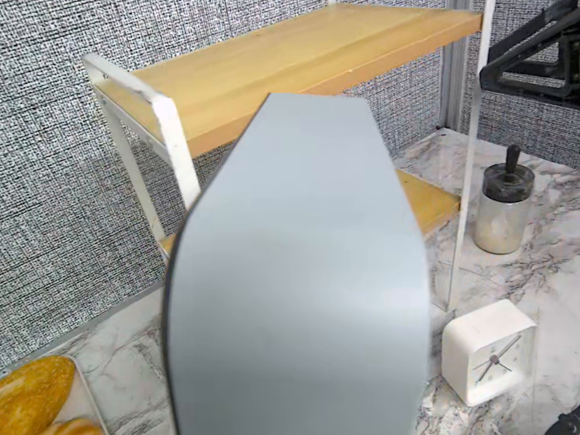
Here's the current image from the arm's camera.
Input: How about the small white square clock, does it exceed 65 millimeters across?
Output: yes
